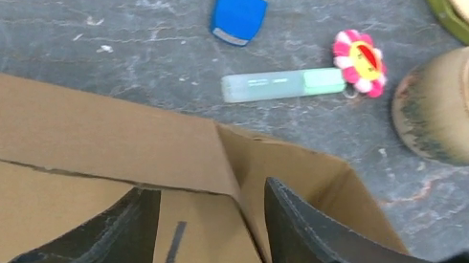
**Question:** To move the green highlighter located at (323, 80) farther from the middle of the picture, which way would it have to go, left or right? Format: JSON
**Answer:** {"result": "right"}

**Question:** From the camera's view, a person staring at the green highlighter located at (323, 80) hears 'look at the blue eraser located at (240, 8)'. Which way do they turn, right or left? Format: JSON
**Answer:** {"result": "left"}

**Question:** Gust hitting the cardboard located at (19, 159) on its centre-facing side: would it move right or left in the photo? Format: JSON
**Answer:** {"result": "left"}

